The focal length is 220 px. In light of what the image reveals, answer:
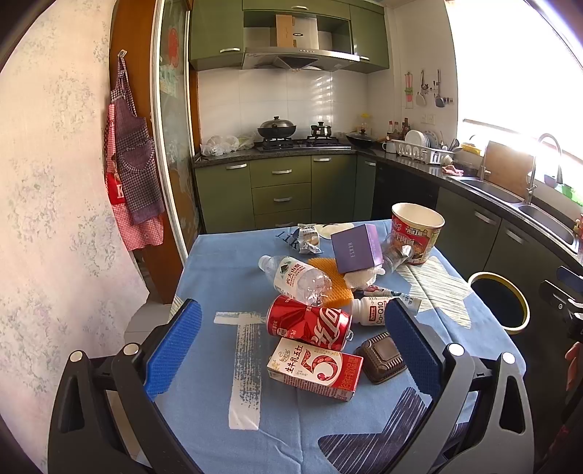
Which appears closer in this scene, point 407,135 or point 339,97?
point 407,135

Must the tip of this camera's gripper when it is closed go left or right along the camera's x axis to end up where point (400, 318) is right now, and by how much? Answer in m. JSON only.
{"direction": "right", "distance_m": 0.052}

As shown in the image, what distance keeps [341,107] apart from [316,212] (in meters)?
1.161

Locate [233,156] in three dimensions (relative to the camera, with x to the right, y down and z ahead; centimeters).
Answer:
(-41.4, -61.7, 153.9)

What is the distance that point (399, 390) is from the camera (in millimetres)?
224

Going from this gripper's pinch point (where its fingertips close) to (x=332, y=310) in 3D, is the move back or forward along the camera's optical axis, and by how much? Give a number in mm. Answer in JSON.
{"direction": "forward", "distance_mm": 149}

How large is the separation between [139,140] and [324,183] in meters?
1.359

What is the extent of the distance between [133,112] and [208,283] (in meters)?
0.936

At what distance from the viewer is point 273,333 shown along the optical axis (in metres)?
0.292

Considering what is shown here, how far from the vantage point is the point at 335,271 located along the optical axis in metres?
0.428

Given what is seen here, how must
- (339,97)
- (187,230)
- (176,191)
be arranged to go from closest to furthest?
1. (176,191)
2. (187,230)
3. (339,97)

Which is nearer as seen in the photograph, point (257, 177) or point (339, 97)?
point (257, 177)

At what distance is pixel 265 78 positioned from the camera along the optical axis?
167.7 cm

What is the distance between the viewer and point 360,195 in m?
1.763

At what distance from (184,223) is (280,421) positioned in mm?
1197

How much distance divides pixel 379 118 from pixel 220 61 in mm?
1580

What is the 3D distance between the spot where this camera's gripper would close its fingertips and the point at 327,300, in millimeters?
244

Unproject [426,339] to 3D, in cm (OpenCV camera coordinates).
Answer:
(5.4, 3.9, 7.1)

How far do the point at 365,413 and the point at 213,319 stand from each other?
0.927 feet

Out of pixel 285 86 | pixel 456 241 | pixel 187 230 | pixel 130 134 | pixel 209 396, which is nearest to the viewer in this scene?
pixel 209 396

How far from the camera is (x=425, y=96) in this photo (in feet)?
4.323

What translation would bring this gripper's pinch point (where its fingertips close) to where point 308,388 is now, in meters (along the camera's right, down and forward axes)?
(0.024, 0.153, 0.107)

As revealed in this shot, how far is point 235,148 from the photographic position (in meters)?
1.762

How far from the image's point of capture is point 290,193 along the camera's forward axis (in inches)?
67.72

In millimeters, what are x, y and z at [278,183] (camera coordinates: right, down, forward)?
(-83, -426, 1661)

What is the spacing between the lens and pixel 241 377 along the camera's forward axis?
262 mm

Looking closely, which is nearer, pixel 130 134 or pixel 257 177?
pixel 130 134
